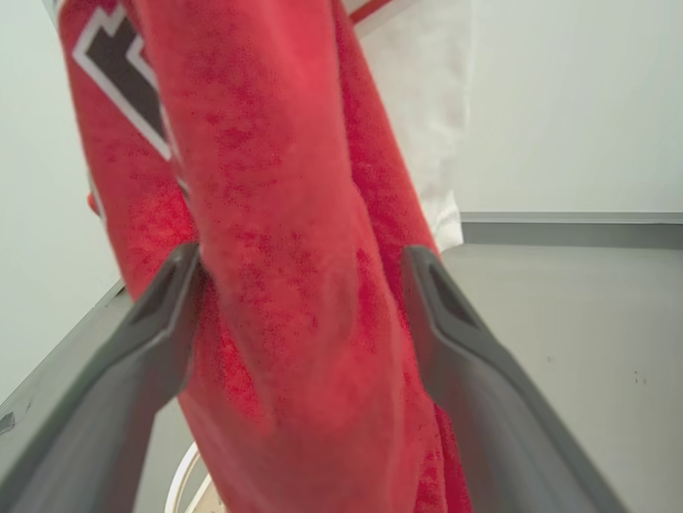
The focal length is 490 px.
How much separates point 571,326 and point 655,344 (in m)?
0.093

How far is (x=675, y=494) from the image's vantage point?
0.509 m

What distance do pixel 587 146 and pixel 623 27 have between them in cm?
15.9

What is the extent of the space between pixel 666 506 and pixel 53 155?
2.808 feet

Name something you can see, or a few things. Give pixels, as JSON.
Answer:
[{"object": "clothing", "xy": [266, 110]}]

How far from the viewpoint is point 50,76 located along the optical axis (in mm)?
669

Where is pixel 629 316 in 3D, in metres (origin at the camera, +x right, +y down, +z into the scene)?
(0.375, 0.077, 0.686)

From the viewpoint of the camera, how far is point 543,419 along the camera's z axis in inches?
2.89

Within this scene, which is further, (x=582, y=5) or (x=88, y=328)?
(x=88, y=328)

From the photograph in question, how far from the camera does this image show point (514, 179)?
2.487 ft

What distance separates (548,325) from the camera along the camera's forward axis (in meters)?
0.699

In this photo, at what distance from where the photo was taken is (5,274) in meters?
0.639

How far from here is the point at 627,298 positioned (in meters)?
0.711

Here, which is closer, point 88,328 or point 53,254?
point 53,254

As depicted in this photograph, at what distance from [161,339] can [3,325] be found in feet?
2.351

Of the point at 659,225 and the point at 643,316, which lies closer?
the point at 643,316

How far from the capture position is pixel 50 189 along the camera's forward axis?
2.265 ft

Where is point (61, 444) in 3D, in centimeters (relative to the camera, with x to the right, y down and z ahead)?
(-3.8, 2.6, 6.4)
